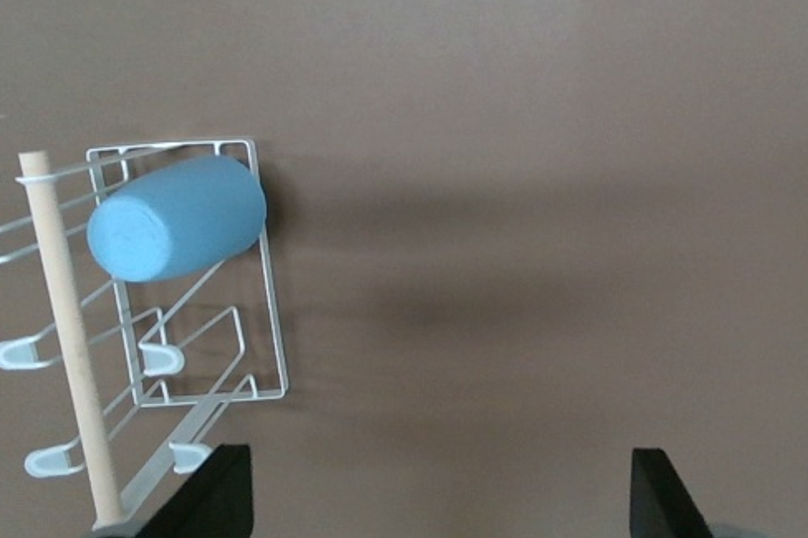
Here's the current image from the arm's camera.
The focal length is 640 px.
What move do the gripper fingers need, in their own frame, to reach the cup at [177, 217]? (Unit: millimeters)
Answer: 178 millimetres left, 41 millimetres up, 230 millimetres forward
Tool tip moves 900 millimetres along its heading. Still short of the rack at [269, 308] afterwards? Yes or no?
Answer: no
The gripper must shift which way to line up with the rack at [269, 308], left or right?
Answer: left
